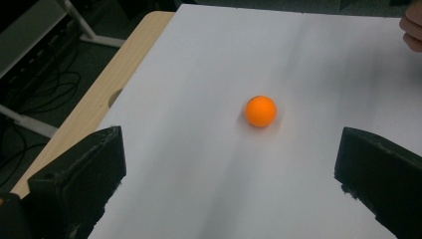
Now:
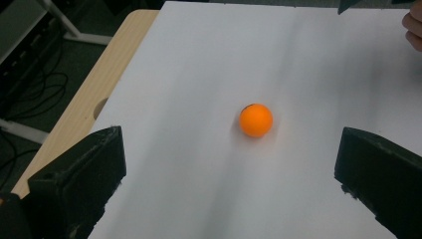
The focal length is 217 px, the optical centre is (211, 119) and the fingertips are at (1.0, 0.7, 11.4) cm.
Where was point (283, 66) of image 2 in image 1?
[288, 64]
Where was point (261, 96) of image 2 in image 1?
[266, 89]
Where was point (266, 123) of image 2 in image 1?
[270, 114]
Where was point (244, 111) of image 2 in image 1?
[250, 102]
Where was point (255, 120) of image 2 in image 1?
[260, 111]
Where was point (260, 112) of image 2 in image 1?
[265, 104]
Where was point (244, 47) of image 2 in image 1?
[253, 47]
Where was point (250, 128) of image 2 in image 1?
[255, 119]
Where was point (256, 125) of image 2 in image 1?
[261, 116]
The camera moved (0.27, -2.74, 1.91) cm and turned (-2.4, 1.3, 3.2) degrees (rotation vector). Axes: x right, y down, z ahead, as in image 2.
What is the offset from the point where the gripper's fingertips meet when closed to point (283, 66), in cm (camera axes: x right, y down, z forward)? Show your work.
Same point in image 1: (288, 64)
Lens distortion: small
Without the rotation = (288, 64) rotated by (2.4, -1.3, -3.2) degrees = (280, 51)
Parallax in y = 51 - 66 = -15 px
Pixels from centre = 51 - 119 = -68 px
Depth = (focal length * move down - pixels from centre * move ahead) / parallax = (217 * (-2.74) - (-68) * 1.91) / (-15) = (-594.58 - (-129.88)) / (-15) = -464.7 / (-15) = 31.0 cm
Right of the camera ≈ 10.4 cm
Down from the camera ≈ -7.7 cm
From the fingertips = (right, down, depth) - fingertips = (10.4, -7.7, 31.0) - (1.0, 0.7, 11.4) = (9.4, -8.4, 19.6) cm
Would the fingertips close on that exact spot? no
